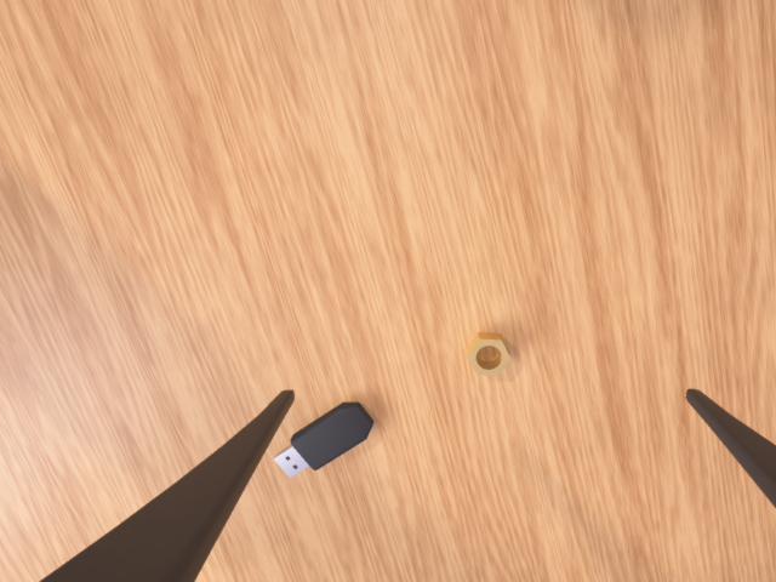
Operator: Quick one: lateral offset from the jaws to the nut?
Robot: Right 0.7 cm
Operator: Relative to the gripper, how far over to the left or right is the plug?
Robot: Left 6.5 cm
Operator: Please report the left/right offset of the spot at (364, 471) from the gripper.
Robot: Left 5.1 cm
